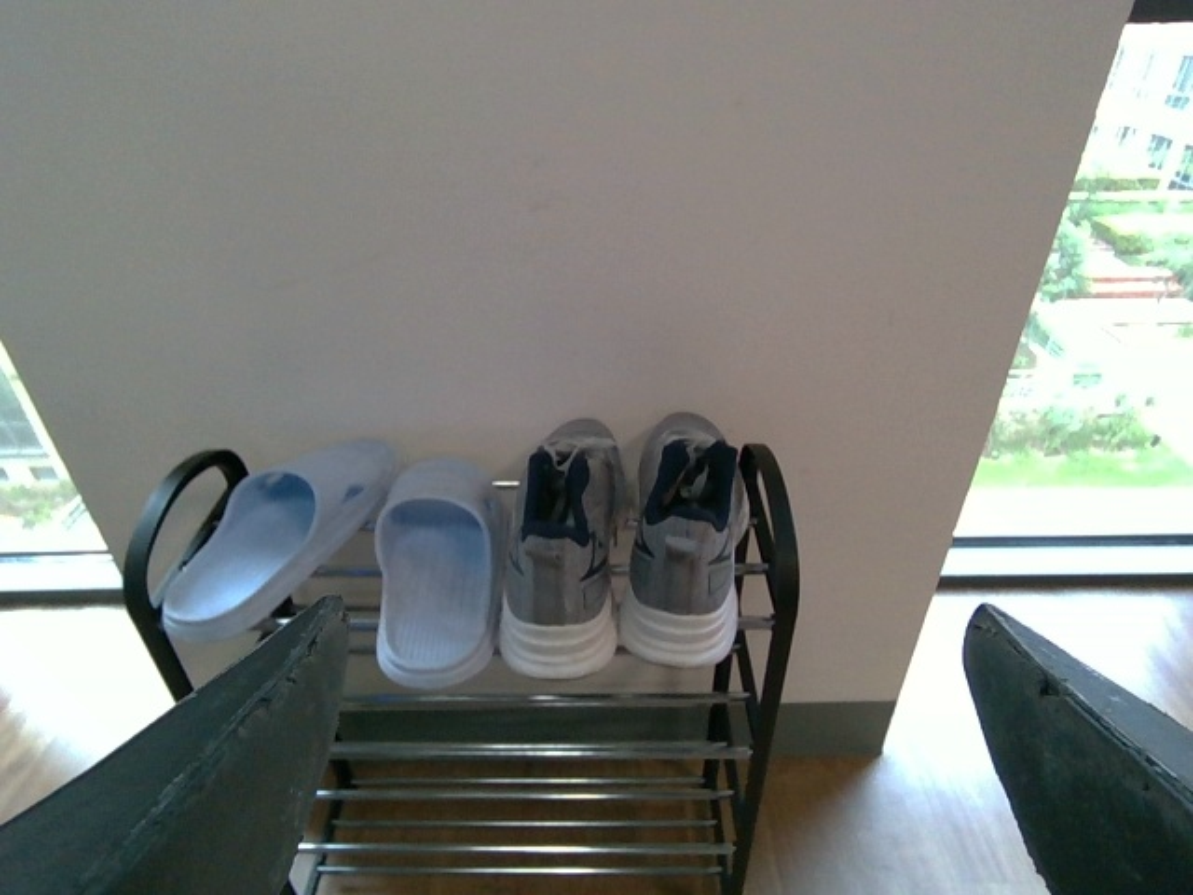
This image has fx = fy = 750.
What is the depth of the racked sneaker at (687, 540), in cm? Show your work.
True size ~ 6.6 cm
Opposite edges: (637, 535), (735, 546)
Size in the image = sqrt((735 - 637)**2 + (546 - 535)**2) = 99 px
Distance = focal length * true size / size in the image = 750 * 6.6 / 99 = 50.0 cm
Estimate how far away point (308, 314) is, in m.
0.581
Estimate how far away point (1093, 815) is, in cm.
7.7
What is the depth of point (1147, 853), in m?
0.071
